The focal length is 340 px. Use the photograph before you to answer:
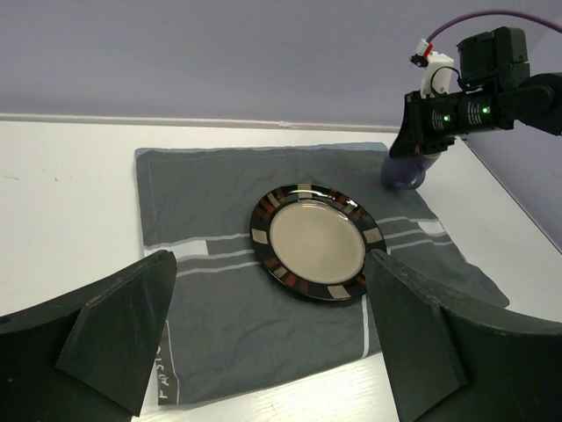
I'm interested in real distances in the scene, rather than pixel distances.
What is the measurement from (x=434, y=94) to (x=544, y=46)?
47.4 centimetres

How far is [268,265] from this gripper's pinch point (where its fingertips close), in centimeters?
34.2

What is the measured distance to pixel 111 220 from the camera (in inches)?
19.27

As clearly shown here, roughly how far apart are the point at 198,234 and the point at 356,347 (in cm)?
26.9

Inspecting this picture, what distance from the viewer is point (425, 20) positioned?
65.6 centimetres

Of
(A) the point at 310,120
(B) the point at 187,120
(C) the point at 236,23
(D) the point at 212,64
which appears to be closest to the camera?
(C) the point at 236,23

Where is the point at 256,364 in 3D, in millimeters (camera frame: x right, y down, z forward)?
(-32, 177, 410)

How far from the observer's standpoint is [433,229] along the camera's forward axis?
64.2 centimetres

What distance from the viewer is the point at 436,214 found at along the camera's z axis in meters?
0.679

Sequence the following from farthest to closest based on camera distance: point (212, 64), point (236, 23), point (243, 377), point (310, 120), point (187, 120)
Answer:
point (310, 120) → point (187, 120) → point (212, 64) → point (236, 23) → point (243, 377)

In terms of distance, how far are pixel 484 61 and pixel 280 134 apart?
1.293ft

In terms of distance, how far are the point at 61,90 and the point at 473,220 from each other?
0.808m

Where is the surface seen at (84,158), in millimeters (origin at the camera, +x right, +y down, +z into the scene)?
(-321, -93, 550)

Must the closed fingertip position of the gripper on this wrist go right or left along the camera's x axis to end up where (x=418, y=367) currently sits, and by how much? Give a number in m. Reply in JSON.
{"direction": "right", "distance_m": 0.043}

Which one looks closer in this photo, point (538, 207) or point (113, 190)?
point (113, 190)

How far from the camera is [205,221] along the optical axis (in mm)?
519

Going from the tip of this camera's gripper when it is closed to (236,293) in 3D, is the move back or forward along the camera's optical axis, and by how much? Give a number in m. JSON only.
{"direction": "forward", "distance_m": 0.311}

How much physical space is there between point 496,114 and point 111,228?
533 mm

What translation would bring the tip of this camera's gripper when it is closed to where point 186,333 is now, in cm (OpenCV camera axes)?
(-11.1, 12.5, 26.2)

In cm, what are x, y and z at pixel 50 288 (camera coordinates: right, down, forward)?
(-28.1, 8.7, 40.9)

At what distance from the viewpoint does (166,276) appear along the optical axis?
139mm

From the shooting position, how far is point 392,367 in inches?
4.55

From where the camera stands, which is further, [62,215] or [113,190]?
[113,190]

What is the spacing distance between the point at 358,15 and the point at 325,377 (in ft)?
1.967

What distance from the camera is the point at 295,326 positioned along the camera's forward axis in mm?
452

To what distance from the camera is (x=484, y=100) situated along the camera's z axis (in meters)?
0.432

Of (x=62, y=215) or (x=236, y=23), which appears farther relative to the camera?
(x=236, y=23)
